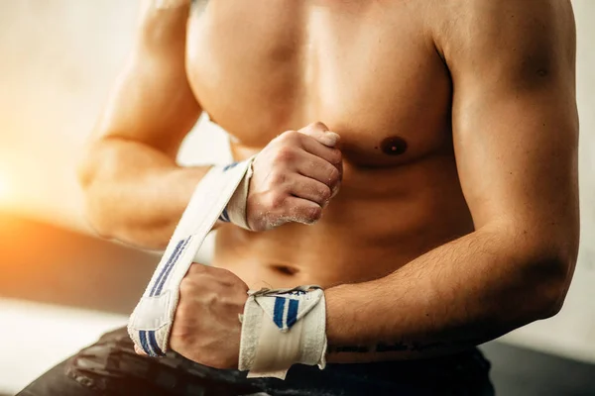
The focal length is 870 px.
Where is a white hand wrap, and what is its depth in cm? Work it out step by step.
Position in the image: (181, 258)
Edge pixels: (138, 346), (227, 165)
Span in pixels = sqrt((227 - 138)^2 + (346 - 165)^2) = 202 px
Actual span ≈ 24.0 cm
Distance from the camera = focal length * actual span / span in pixels = 870 * 24.0 / 202 = 103.4 cm
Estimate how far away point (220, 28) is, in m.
1.183
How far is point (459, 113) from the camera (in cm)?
103.7
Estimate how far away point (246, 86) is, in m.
1.165
